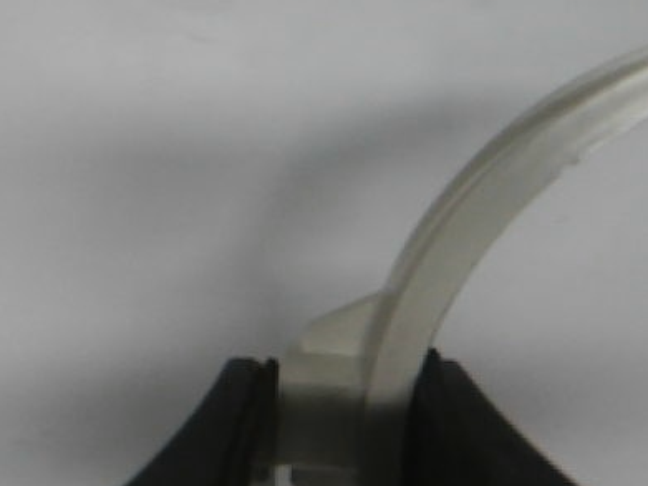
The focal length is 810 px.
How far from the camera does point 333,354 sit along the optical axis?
124 millimetres

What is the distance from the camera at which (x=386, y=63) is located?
8.87 inches

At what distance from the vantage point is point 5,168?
209 millimetres

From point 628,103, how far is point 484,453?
53 mm

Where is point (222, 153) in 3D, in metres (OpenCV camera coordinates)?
(-0.027, -0.024, 0.218)

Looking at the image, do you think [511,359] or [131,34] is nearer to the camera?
[131,34]

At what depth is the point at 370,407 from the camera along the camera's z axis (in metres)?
0.115

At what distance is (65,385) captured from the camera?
21.3 centimetres

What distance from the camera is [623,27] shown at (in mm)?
236

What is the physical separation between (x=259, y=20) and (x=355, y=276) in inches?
2.92

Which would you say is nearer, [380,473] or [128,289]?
[380,473]

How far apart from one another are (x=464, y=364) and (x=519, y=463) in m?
0.145

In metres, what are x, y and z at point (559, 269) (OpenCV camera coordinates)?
(0.068, 0.008, 0.235)

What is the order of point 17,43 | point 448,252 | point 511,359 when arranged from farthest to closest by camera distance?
point 511,359
point 17,43
point 448,252

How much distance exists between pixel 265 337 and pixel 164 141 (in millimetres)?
59

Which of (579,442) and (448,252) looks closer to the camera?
(448,252)

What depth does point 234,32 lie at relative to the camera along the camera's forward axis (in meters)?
0.218

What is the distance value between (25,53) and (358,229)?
0.098m

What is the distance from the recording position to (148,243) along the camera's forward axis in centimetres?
21.6

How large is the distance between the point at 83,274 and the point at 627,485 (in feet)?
0.546

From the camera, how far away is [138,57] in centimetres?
21.4

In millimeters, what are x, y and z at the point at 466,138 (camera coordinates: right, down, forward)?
(41, -30, 230)

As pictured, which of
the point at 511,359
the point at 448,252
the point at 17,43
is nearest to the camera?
the point at 448,252
